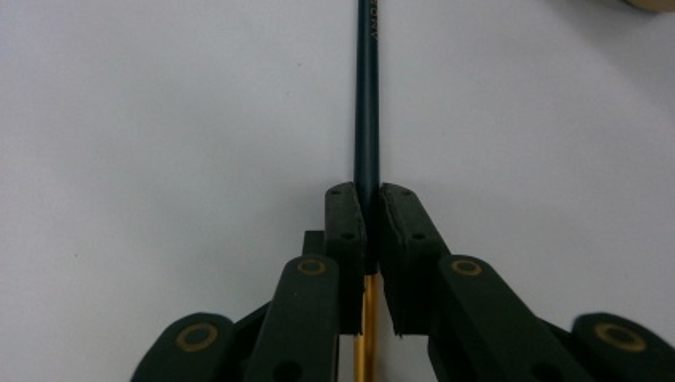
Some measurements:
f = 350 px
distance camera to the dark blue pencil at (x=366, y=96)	105 millimeters
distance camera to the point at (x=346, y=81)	108 millimeters
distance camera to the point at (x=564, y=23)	109 millimeters
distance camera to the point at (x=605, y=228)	108 millimeters
